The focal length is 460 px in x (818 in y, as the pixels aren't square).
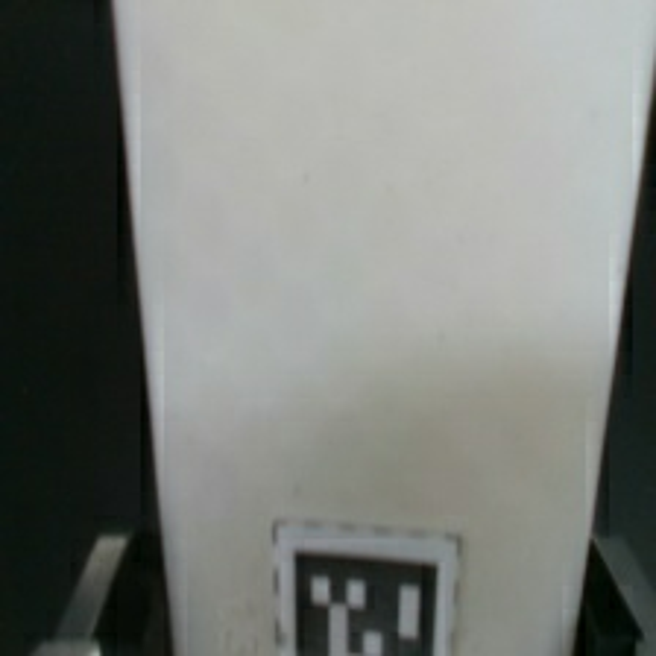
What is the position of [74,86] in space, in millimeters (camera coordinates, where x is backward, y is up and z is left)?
(-204, 59, 114)

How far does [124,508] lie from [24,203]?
0.097 m

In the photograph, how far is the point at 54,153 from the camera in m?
0.209

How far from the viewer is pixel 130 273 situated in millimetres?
222

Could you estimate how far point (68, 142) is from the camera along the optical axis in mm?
208

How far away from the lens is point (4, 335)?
0.221 m

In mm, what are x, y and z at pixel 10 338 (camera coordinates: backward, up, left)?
(-222, -4, 154)

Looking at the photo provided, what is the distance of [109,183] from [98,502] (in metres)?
0.096

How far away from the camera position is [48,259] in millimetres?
217

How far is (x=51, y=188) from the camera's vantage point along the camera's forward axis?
0.211 metres

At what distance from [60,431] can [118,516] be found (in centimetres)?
3.8

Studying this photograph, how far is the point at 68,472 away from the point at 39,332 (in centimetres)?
4.4

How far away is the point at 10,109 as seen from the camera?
0.203m

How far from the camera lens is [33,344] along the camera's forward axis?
22.4 centimetres

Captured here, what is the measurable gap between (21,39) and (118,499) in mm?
131

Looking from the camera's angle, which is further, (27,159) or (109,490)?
(109,490)

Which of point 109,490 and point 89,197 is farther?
point 109,490

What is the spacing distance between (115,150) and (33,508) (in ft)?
0.381

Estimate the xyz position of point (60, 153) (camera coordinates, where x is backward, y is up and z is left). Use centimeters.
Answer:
(-20.9, 4.3, 12.3)

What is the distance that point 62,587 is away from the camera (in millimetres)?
250
